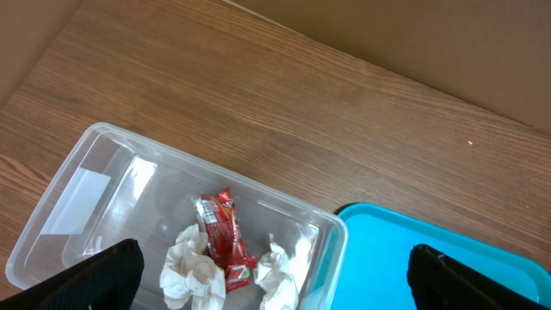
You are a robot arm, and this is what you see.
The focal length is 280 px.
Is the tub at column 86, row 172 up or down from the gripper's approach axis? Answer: down
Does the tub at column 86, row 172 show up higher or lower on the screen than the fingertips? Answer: higher
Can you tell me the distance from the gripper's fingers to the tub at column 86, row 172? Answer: 32.8 cm
